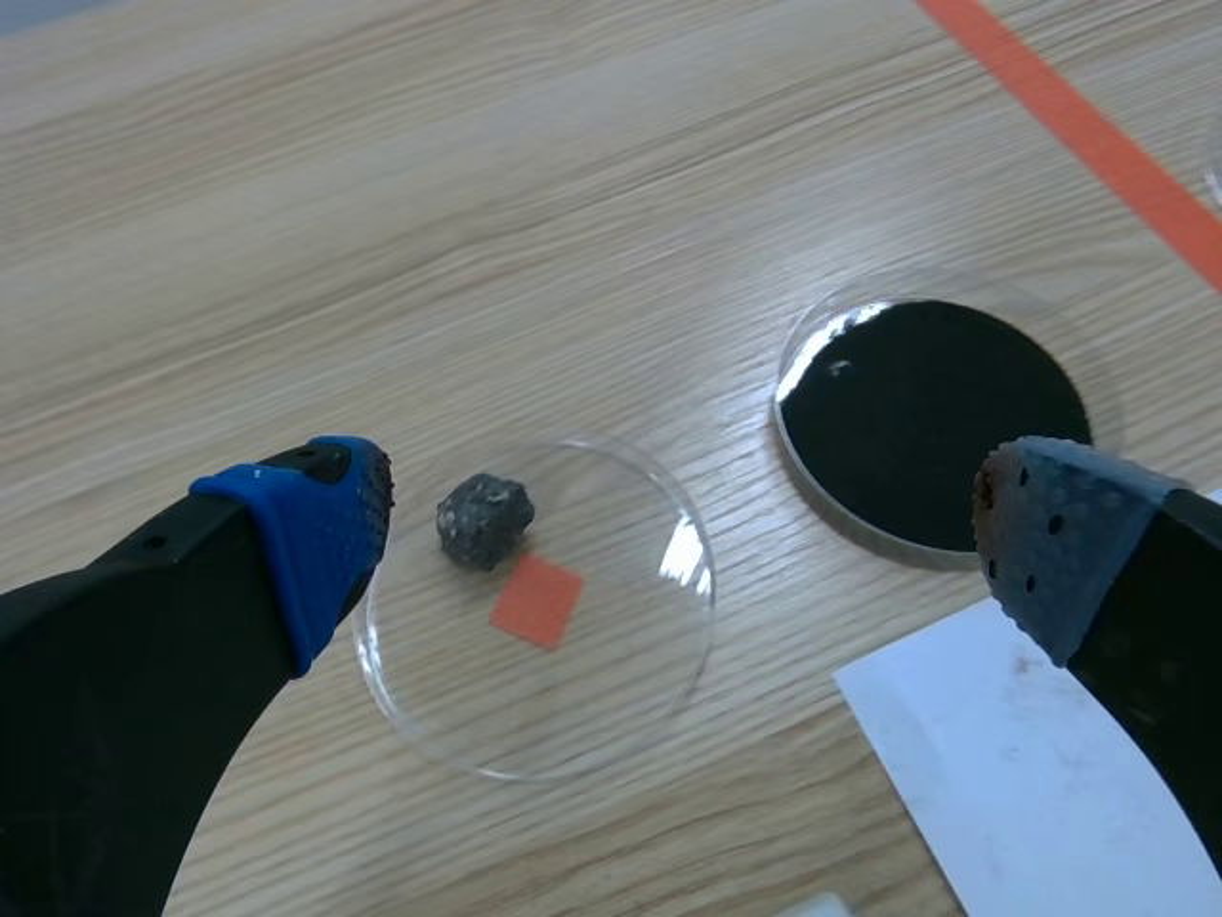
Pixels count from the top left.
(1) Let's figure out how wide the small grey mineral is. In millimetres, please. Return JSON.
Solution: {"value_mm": 26}
